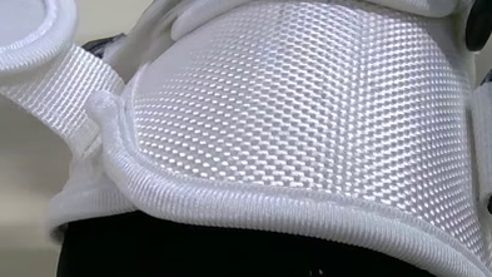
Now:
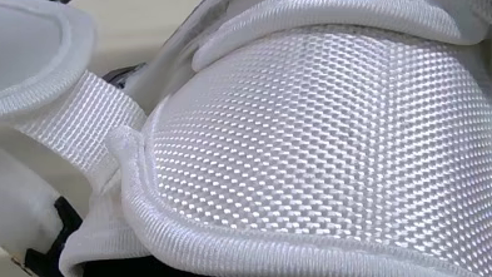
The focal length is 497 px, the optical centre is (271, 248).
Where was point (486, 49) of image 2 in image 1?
[454, 23]
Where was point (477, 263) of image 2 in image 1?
[439, 218]
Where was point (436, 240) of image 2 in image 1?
[401, 195]
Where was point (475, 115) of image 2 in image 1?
[441, 84]
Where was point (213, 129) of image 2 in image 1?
[192, 90]
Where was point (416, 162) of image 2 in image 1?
[384, 124]
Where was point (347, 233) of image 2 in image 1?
[319, 186]
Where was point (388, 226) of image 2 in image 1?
[357, 181]
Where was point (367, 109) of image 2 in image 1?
[339, 73]
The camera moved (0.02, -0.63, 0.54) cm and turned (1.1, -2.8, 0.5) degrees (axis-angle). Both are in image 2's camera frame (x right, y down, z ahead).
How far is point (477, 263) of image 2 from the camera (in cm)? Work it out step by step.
Same point in image 1: (439, 218)
Lens distortion: small
Without the rotation = (439, 218) rotated by (-1.1, 2.8, -0.5) degrees = (466, 226)
Shift in y = 226 - 263 = -37 px
Pixels from centre = 226 - 248 = -22 px
Depth = (focal length * move down - pixels from centre * move ahead) / shift = (497 * (-0.63) - (-22) * 0.54) / (-37) = (-313.11 - (-11.88)) / (-37) = -301.23 / (-37) = 8.1 cm
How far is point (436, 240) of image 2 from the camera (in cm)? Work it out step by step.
Same point in image 1: (401, 195)
Lens distortion: small
Without the rotation = (401, 195) rotated by (-1.1, 2.8, -0.5) degrees = (427, 203)
Shift in y = 203 - 240 = -37 px
Pixels from centre = 203 - 248 = -45 px
Depth = (focal length * move down - pixels from centre * move ahead) / shift = (497 * (-0.63) - (-45) * 0.54) / (-37) = (-313.11 - (-24.3)) / (-37) = -288.81 / (-37) = 7.8 cm
